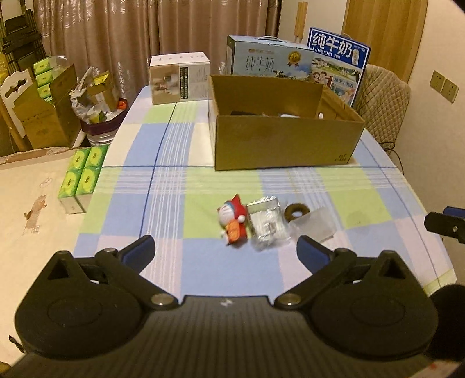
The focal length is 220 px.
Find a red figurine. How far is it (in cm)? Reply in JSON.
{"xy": [233, 213], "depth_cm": 32.1}
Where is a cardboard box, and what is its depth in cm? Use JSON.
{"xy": [246, 141], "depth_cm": 39.2}
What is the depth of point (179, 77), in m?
0.575
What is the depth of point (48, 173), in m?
0.759
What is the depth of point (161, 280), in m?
0.279
